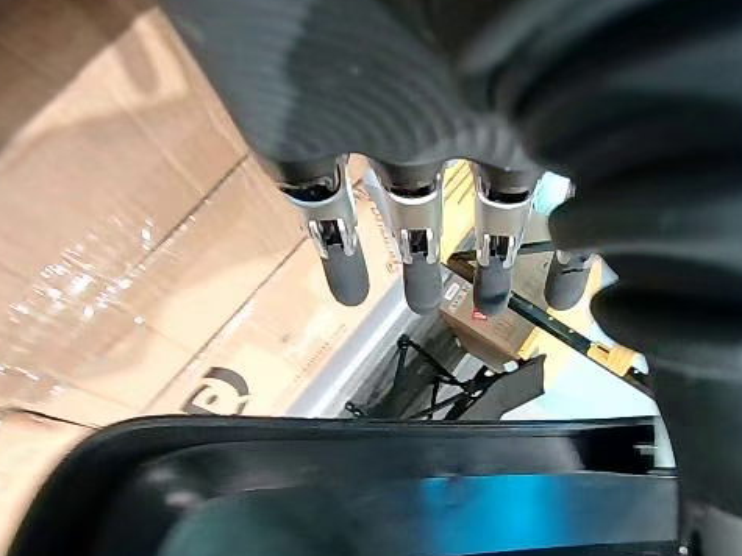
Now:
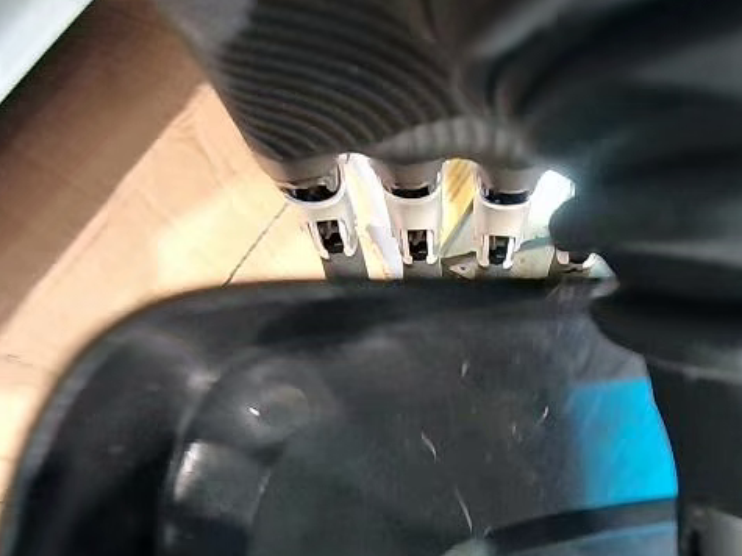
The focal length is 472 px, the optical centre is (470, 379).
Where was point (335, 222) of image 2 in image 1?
on the gripper
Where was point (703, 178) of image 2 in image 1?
on the gripper
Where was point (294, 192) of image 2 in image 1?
on the gripper
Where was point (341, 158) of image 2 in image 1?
on the gripper
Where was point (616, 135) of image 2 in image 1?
on the gripper
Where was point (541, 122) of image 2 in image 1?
on the gripper
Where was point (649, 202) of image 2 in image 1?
on the gripper
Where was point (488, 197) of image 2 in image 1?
on the gripper
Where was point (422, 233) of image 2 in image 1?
on the gripper
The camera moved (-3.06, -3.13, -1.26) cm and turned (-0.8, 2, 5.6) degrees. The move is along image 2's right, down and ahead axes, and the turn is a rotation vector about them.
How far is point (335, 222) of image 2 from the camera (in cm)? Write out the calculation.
Match in image 1: it moves with the camera, so can't triangulate
Estimated depth ≈ 13.9 cm
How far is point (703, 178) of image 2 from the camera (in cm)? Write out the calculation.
Match in image 1: it moves with the camera, so can't triangulate
Estimated depth ≈ 5.6 cm
